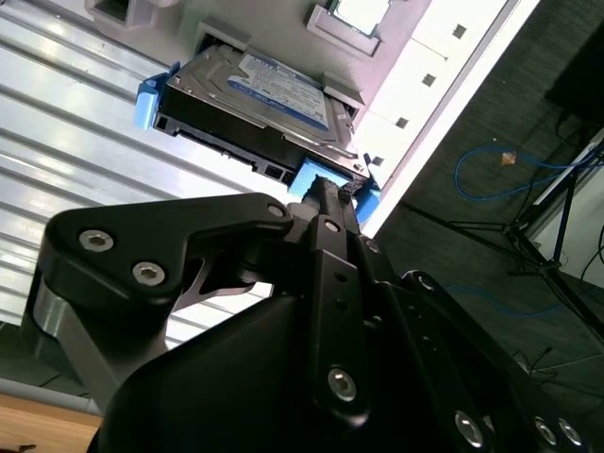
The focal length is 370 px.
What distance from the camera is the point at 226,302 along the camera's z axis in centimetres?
43.7

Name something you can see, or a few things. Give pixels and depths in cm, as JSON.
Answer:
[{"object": "disk", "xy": [274, 86], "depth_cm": 22.1}]

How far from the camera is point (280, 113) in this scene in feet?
0.612

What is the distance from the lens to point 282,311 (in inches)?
3.33

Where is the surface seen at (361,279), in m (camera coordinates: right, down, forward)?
(0.018, 0.016, 0.111)

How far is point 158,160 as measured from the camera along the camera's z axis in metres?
0.341

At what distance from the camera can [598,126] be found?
1.143 m

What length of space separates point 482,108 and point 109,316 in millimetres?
1266

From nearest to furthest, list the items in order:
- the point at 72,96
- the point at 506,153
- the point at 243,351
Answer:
the point at 243,351 < the point at 72,96 < the point at 506,153

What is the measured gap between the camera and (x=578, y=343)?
5.513 feet

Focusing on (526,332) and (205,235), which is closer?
(205,235)

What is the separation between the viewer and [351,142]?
0.205 metres

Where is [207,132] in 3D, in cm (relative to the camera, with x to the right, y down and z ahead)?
(-4.2, -4.1, 16.7)

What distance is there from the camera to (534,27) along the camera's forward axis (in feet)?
3.314

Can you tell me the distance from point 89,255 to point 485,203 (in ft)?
4.639

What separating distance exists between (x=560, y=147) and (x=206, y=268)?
1.415 m

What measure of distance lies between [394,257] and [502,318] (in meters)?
0.582

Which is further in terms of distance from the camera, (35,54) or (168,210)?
(35,54)
